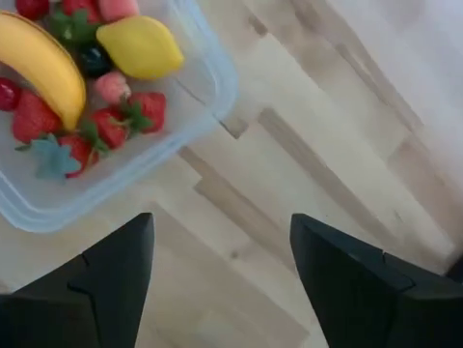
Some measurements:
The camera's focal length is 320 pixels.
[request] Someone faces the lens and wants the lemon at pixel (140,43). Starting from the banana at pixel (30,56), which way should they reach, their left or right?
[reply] left
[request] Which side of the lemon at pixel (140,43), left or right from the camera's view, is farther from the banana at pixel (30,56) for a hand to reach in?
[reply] right
